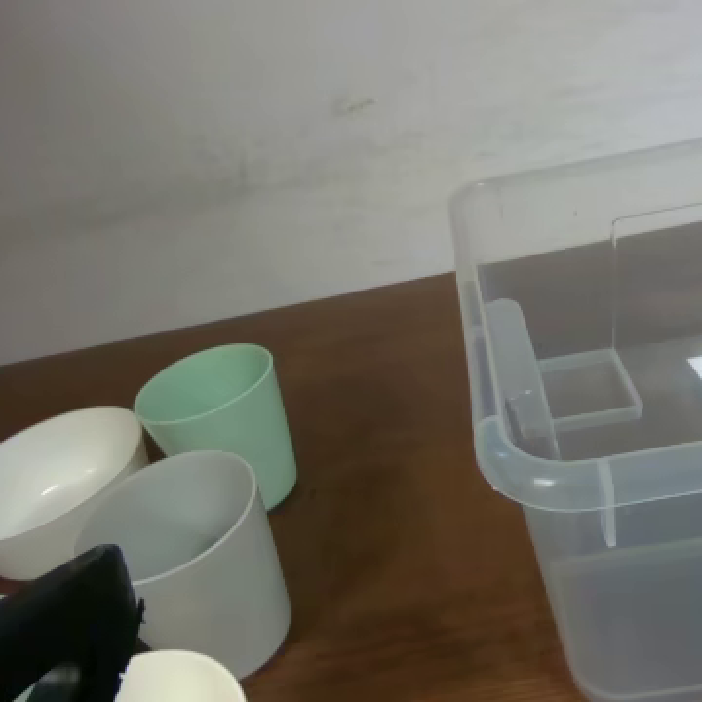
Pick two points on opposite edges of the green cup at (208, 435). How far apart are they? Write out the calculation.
Physical size ≈ 6.5 cm
Endpoints: (161, 446), (284, 418)
Apparent size = √((284 − 161)² + (446 − 418)²) = 126 px
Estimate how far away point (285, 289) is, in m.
0.620
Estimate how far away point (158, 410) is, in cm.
35.5
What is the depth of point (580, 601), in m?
0.198
